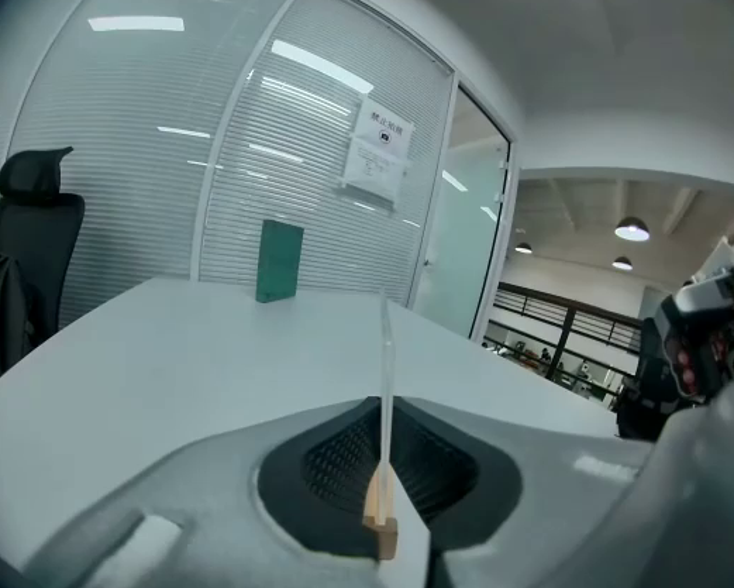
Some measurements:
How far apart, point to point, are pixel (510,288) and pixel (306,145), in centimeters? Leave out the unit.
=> 205.5
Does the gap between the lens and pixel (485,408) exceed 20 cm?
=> yes
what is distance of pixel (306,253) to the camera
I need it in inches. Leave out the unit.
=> 36.2
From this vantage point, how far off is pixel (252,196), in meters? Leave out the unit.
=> 0.757
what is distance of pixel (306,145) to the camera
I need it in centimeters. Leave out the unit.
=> 79.6
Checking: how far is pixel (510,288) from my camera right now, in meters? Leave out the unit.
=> 1.823
